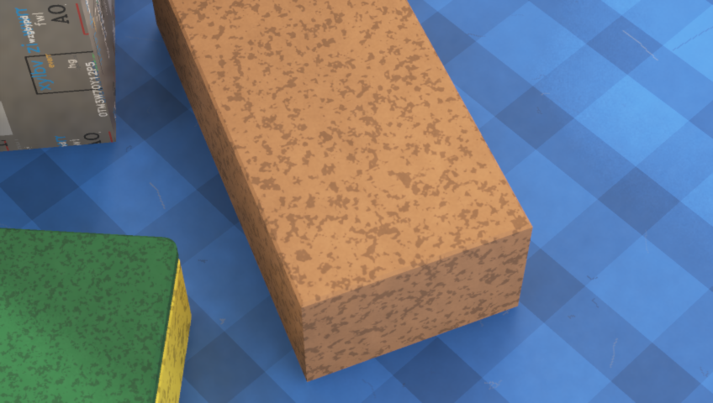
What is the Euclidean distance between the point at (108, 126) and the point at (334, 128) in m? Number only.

0.077

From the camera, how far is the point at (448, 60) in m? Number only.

0.428

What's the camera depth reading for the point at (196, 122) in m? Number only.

0.415

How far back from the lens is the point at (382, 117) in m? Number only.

0.365

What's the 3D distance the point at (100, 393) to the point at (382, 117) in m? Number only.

0.101

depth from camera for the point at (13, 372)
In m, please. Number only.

0.329

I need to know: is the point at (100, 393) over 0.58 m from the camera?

nope

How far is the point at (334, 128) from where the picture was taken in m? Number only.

0.363

